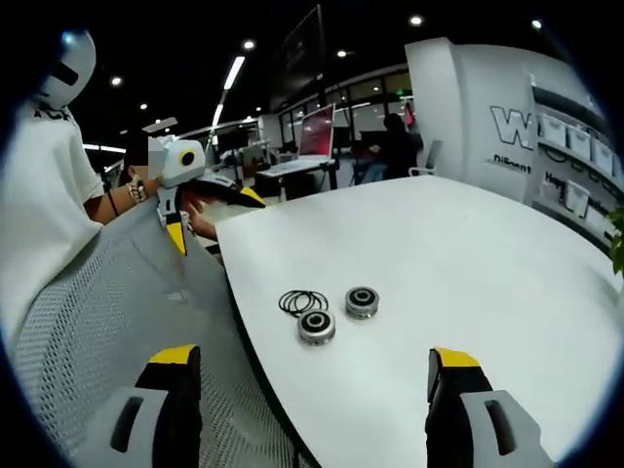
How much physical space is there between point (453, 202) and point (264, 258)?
0.604m

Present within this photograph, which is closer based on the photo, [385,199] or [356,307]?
[356,307]

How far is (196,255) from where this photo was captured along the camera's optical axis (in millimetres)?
298

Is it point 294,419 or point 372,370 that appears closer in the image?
point 294,419

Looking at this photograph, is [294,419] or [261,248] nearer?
[294,419]

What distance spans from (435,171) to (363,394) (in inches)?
82.22

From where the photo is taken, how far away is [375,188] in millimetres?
736

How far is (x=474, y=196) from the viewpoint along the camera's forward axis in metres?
0.616

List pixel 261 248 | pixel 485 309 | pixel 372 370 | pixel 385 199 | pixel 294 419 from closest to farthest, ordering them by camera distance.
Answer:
pixel 294 419 < pixel 372 370 < pixel 485 309 < pixel 261 248 < pixel 385 199

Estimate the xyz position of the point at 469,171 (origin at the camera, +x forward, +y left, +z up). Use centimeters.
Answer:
(135.8, -137.3, 67.8)

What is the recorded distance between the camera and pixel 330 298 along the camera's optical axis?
10.28 inches

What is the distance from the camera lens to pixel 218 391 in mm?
132

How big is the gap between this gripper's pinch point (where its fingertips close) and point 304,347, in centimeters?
8.7

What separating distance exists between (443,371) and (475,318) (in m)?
0.187

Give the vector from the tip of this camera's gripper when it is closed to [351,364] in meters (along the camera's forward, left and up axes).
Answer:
(0.050, -0.032, -0.052)

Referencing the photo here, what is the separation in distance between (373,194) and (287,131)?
15.838 feet

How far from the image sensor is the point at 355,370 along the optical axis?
0.170 m

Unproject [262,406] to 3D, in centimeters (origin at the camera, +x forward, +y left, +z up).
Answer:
(14.9, 4.9, -15.0)

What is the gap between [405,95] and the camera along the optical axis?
2.308 meters

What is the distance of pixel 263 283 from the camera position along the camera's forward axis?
11.90 inches

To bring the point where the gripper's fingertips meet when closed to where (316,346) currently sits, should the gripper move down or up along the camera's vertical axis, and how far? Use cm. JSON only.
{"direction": "down", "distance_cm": 4.2}

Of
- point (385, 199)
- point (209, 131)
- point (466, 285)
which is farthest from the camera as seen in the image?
point (209, 131)

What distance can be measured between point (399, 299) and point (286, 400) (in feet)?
0.586

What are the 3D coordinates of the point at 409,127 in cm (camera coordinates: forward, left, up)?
(189.3, -108.0, 137.8)

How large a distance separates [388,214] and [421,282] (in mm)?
266

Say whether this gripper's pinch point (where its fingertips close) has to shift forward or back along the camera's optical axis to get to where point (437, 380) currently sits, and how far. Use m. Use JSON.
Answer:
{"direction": "back", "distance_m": 0.057}

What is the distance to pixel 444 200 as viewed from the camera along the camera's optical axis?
57.4 centimetres
